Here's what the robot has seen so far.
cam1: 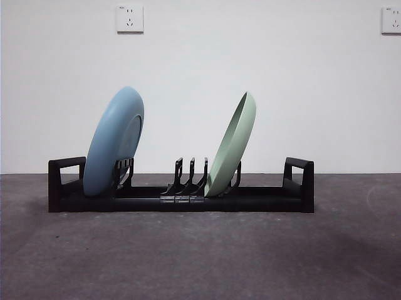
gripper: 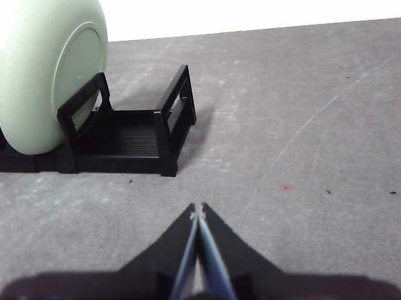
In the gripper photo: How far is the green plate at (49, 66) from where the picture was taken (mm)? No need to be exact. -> 283mm.
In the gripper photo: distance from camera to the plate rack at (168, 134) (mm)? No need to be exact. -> 313mm.
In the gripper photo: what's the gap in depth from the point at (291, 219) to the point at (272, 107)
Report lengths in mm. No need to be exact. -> 155mm.
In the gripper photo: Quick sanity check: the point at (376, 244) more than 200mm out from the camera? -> Yes.
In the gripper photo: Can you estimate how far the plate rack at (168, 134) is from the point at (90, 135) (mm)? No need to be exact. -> 128mm.
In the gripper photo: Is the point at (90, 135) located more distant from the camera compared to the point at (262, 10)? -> No.
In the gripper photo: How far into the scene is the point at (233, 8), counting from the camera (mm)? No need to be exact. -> 711mm.
